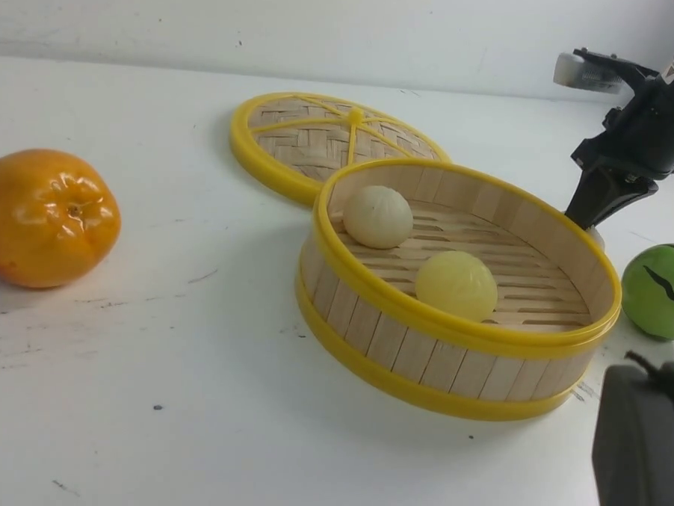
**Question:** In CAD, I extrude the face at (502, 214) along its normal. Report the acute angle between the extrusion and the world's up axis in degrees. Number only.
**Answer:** 78

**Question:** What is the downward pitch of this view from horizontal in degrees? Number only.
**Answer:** 33

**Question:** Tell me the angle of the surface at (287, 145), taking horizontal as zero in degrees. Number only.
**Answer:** 16

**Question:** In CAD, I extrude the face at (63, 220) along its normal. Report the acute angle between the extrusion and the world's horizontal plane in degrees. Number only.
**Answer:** 41

